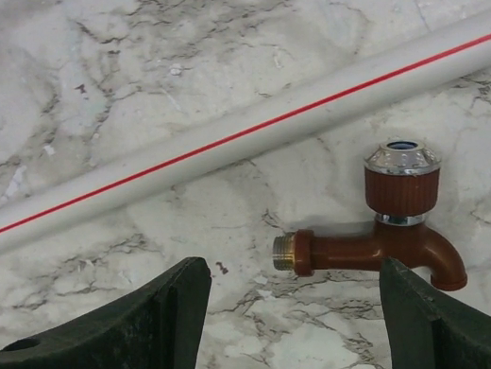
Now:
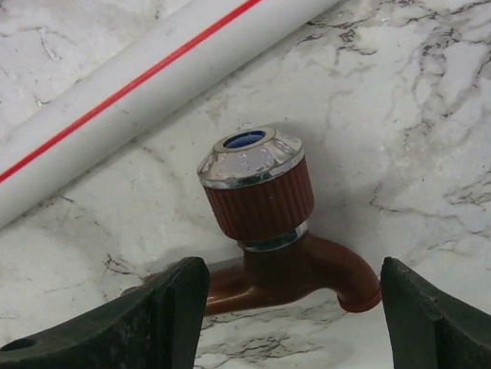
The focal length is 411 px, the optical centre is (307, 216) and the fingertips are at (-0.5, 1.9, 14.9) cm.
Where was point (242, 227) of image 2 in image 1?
[387, 203]
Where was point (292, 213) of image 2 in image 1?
[423, 202]
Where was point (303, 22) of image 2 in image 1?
[460, 76]
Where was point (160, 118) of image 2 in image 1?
[340, 120]
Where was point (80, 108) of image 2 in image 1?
[299, 102]
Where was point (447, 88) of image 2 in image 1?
out of view
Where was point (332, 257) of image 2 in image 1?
[437, 245]
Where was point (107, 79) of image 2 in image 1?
[323, 88]
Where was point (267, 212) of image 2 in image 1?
[410, 197]
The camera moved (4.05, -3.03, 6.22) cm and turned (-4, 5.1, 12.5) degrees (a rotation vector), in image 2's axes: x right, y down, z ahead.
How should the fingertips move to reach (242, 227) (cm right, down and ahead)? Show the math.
Match in image 1: (387, 203)
Lens distortion: small
Corrected for the turn = (387, 203) rotated by (4, -5.1, -12.5) degrees = (342, 162)
Shift in x = 342 - 242 = 100 px
Pixels from centre = 342 - 307 = 35 px
Depth = (focal length * move right - pixels from centre * move ahead) / shift = (411 * 4.05 - 35 * 6.22) / 100 = (1664.55 - 217.7) / 100 = 1446.85 / 100 = 14.5 cm
Right of the camera = (x - centre x) * depth / focal length = (242 - 307) * 14.5 / 411 = -2.3 cm
Down from the camera = (y - centre y) * depth / focal length = (227 - 216) * 14.5 / 411 = 0.4 cm
From the fingertips = (right, down, depth) - fingertips = (-2.3, 0.4, 14.5) - (-0.5, 1.9, 14.9) = (-1.8, -1.5, -0.4) cm
Would the fingertips close on that exact spot? maybe
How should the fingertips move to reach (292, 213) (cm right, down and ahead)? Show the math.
Match in image 1: (423, 202)
Lens distortion: small
Corrected for the turn = (423, 202) rotated by (4, -5.1, -12.5) degrees = (377, 153)
Shift in x = 377 - 292 = 85 px
Pixels from centre = 377 - 307 = 70 px
Depth = (focal length * move right - pixels from centre * move ahead) / shift = (411 * 4.05 - 70 * 6.22) / 85 = (1664.55 - 435.4) / 85 = 1229.15 / 85 = 14.5 cm
Right of the camera = (x - centre x) * depth / focal length = (292 - 307) * 14.5 / 411 = -0.5 cm
Down from the camera = (y - centre y) * depth / focal length = (213 - 216) * 14.5 / 411 = -0.1 cm
From the fingertips = (right, down, depth) - fingertips = (-0.5, -0.1, 14.5) - (-0.5, 1.9, 14.9) = (0.0, -2.0, -0.4) cm
Would the fingertips close on that exact spot? maybe
